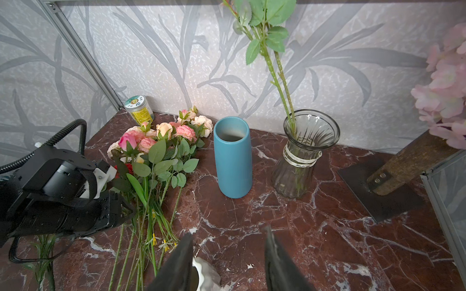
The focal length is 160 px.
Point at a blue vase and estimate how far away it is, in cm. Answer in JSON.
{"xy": [240, 159], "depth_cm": 33.5}
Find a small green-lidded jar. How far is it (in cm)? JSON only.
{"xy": [136, 105], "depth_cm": 62.3}
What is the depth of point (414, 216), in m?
0.40
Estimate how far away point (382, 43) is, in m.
0.36
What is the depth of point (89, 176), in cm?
27.0
